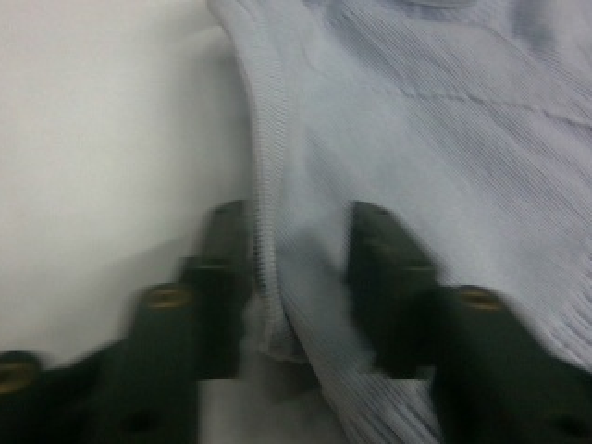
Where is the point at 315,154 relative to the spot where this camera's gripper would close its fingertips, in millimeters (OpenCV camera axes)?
(8, -35, 48)

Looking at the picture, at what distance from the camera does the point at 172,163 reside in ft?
0.501

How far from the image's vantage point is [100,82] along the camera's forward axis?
16.3 cm

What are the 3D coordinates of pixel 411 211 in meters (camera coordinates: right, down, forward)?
(0.045, -0.004, 0.162)

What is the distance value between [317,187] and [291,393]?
0.241 feet

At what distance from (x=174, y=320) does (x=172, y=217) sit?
0.269 feet

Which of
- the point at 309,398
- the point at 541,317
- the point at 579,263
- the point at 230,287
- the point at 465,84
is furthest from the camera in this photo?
the point at 465,84

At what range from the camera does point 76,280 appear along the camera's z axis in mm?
122

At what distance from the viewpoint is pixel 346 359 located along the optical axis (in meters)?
0.104

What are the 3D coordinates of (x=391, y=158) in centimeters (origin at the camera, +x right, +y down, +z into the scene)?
(4.0, -2.7, 17.3)

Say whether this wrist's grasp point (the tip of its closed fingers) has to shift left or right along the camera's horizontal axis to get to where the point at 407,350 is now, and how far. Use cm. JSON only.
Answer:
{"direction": "right", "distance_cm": 2.2}

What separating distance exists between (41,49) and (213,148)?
8.8 centimetres

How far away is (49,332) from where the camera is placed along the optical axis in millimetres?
113

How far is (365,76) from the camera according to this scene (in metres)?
0.191

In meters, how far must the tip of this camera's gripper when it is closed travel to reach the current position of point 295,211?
0.025

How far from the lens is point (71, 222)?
0.429 ft

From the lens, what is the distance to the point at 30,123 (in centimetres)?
14.5

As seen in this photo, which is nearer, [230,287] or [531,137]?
[230,287]

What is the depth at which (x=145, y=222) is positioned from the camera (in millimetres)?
138

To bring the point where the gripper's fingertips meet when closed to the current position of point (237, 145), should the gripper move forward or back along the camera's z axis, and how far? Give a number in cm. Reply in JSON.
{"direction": "forward", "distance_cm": 5.1}

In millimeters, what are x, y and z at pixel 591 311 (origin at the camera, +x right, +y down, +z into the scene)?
(110, 34, 159)

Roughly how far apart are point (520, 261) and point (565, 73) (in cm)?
12.2

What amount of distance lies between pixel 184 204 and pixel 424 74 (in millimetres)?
131

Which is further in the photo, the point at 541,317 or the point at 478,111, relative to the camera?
the point at 478,111

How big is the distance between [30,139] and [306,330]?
0.123 meters

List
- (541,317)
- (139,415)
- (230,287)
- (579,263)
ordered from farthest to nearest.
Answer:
(579,263), (541,317), (230,287), (139,415)

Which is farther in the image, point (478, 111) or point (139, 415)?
point (478, 111)
